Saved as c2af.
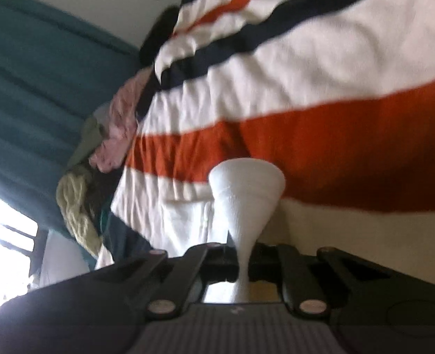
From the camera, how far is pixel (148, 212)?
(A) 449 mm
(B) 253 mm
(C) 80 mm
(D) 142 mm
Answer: (A) 449 mm
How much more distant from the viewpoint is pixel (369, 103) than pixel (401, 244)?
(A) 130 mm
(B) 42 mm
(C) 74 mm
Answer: (B) 42 mm
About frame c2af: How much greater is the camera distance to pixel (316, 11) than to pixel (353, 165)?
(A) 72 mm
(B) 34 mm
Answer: (A) 72 mm
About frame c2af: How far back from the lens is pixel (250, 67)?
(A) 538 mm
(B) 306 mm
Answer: (B) 306 mm
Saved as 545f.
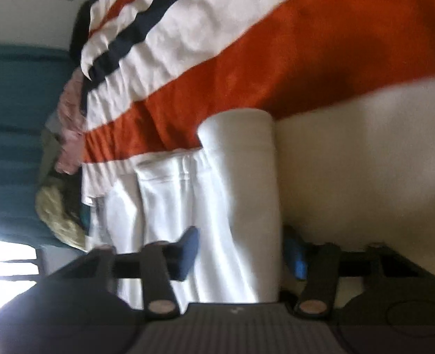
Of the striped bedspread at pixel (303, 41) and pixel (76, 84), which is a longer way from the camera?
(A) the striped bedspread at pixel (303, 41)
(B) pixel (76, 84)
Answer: (B) pixel (76, 84)
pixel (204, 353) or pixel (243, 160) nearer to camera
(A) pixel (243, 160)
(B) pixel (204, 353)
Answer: (B) pixel (204, 353)
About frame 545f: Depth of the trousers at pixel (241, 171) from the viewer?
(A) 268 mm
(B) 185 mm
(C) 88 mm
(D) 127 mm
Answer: (D) 127 mm
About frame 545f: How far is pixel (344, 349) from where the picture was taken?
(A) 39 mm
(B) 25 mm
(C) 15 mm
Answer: (A) 39 mm
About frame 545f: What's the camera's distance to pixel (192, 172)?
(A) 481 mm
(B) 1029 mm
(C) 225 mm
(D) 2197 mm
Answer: (C) 225 mm
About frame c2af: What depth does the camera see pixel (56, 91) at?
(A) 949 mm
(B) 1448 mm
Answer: (B) 1448 mm
